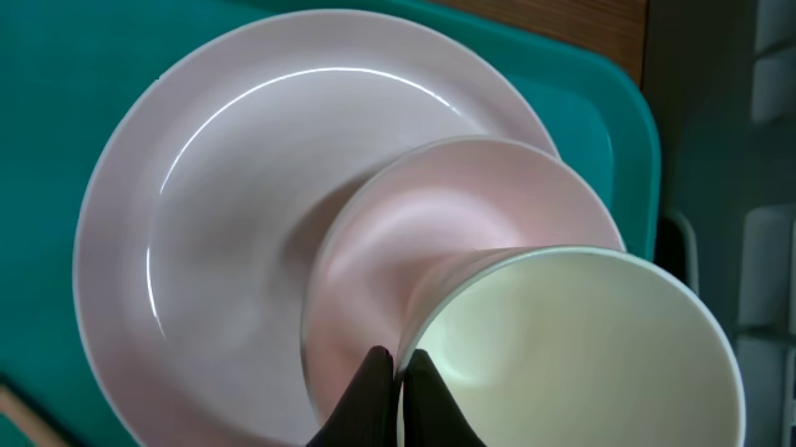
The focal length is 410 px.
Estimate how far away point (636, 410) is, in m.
0.113
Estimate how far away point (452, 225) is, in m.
0.165
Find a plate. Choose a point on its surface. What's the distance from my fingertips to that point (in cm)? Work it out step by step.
Where the fingertips would meet: at (394, 367), depth ≈ 9.5 cm
Plate: at (253, 138), depth ≈ 15.5 cm
Forward = object depth − fingertip depth = 15.5 − 9.5 = 6.0 cm
Right of the fingertips ≈ -5.5 cm
Down from the fingertips ≈ -6.7 cm
Distance = √(forward² + right² + down²) = √(6.0² + (-5.5)² + (-6.7)²) = 10.5 cm
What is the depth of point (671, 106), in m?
0.203
